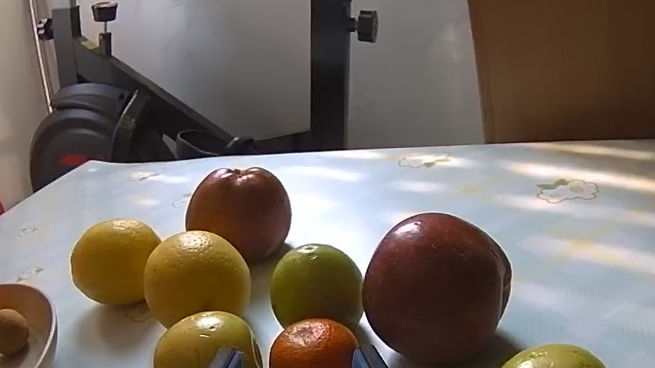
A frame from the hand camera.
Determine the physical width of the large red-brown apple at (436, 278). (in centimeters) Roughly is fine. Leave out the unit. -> 6
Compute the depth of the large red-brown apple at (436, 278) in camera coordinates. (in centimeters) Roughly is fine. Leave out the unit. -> 20
